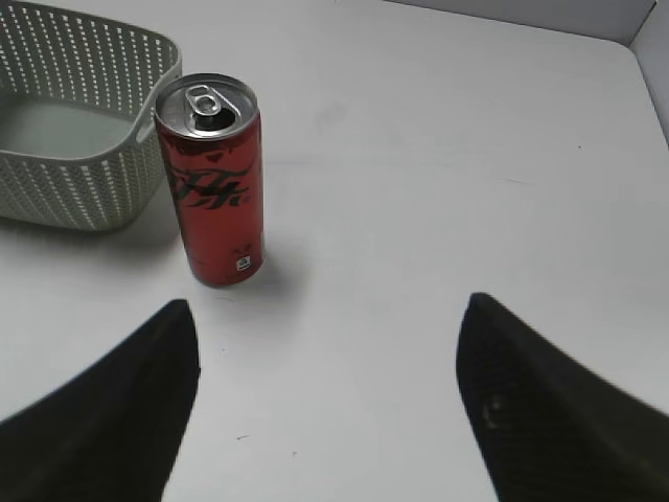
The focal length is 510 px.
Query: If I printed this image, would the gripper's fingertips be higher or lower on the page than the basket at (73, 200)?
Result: Lower
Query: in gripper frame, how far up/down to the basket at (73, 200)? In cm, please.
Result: 4.6 cm down
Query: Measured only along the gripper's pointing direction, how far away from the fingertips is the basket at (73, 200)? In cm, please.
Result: 21.6 cm
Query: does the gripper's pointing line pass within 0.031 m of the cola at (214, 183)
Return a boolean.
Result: False
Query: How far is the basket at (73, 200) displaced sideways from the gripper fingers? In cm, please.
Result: 16.2 cm to the left
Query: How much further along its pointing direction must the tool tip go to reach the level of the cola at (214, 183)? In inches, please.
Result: 6.5 in
